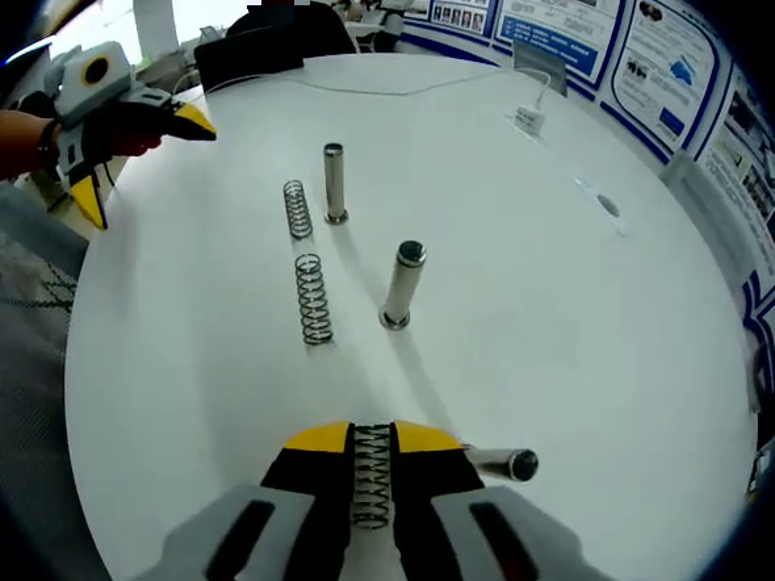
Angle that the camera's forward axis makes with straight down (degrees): 32 degrees
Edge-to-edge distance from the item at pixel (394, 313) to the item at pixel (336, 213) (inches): 2.9 inches
